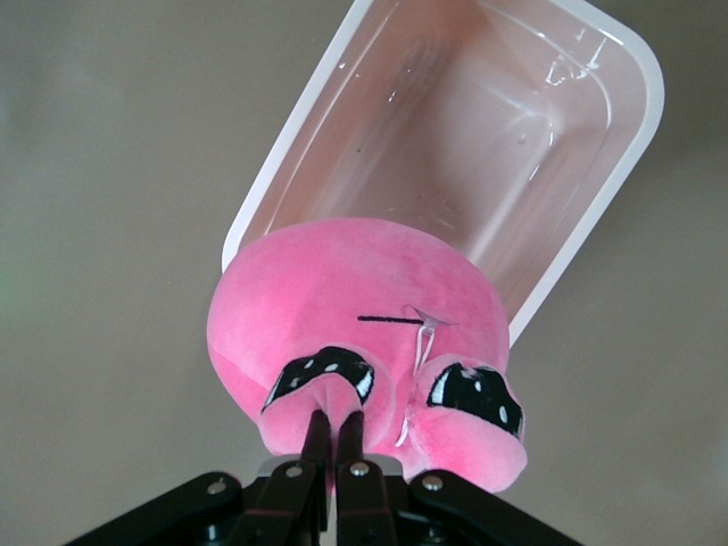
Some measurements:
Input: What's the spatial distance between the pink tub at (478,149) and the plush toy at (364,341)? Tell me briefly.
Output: 32.3 centimetres or so.
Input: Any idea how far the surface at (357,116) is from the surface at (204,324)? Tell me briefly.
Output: Around 28.8 centimetres.
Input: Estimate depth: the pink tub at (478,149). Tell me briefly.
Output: Around 45.6 centimetres.
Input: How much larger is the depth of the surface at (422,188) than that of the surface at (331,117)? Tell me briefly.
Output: Something like 7.9 centimetres.
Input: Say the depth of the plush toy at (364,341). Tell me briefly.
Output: Maybe 20.1 centimetres.
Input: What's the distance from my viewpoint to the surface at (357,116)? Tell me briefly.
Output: Close to 44.7 centimetres.
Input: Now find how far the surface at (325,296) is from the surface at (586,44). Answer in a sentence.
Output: The distance is about 29.4 centimetres.
